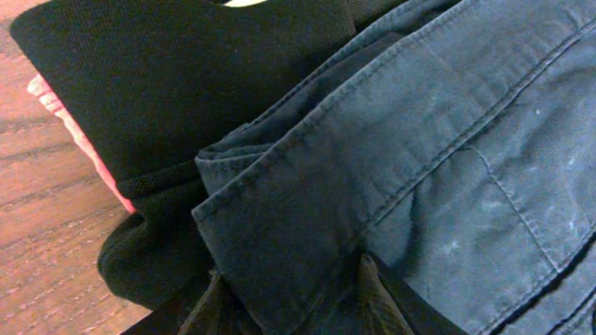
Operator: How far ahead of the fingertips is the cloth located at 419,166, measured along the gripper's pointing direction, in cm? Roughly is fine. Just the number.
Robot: 2
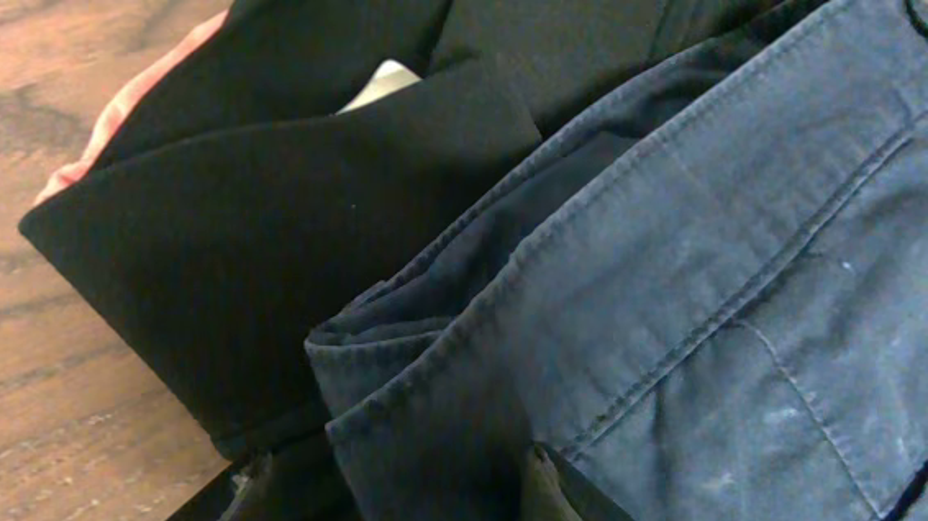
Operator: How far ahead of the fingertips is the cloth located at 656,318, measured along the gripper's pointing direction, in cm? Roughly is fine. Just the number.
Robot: 4
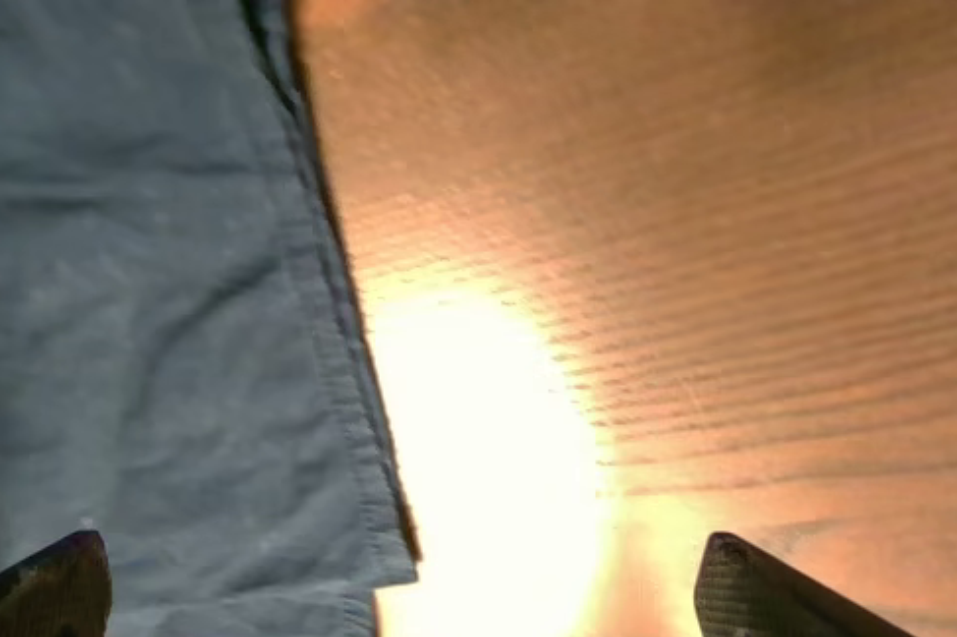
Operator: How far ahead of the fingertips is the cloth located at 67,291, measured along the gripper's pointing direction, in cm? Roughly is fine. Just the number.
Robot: 14
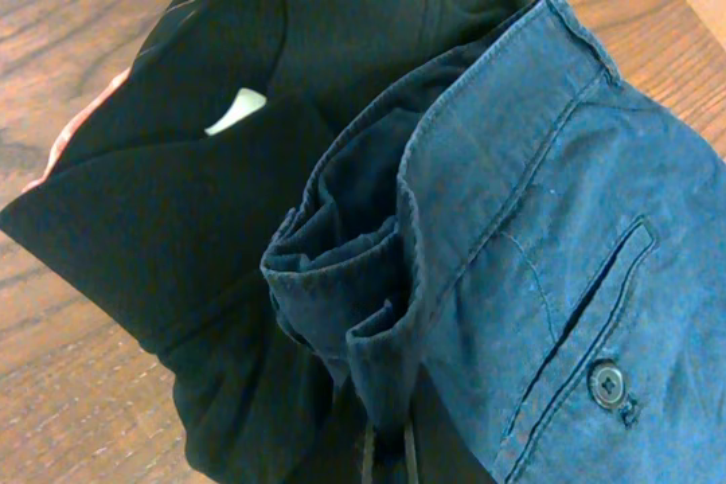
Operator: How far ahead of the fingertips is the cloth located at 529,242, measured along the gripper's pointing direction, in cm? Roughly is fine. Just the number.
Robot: 9
